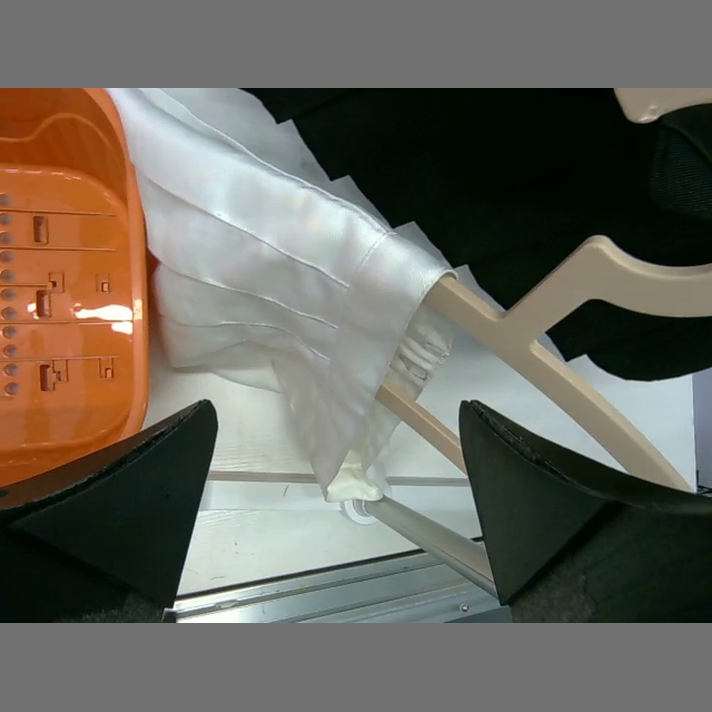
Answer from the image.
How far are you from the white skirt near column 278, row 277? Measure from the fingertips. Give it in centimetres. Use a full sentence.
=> The gap from the gripper tips to the white skirt near column 278, row 277 is around 9.9 cm.
